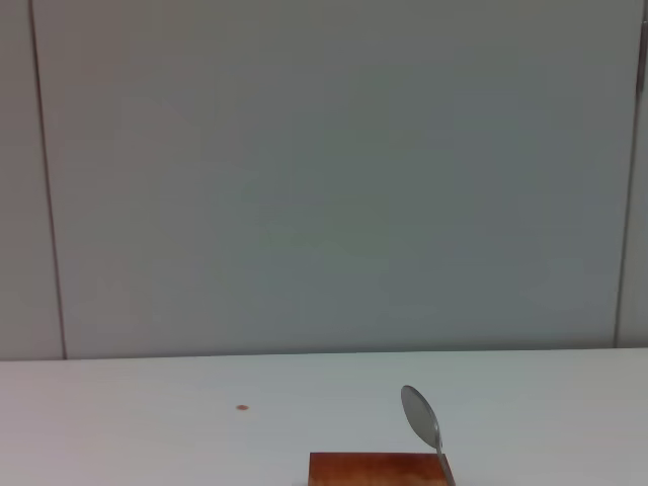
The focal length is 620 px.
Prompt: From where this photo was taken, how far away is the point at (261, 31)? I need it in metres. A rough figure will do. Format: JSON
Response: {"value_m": 0.40}

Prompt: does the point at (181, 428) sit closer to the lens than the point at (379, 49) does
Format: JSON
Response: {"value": true}

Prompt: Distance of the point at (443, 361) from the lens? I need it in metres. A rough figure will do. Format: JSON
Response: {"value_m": 0.43}

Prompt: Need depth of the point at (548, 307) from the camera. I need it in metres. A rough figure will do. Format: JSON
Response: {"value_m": 0.45}

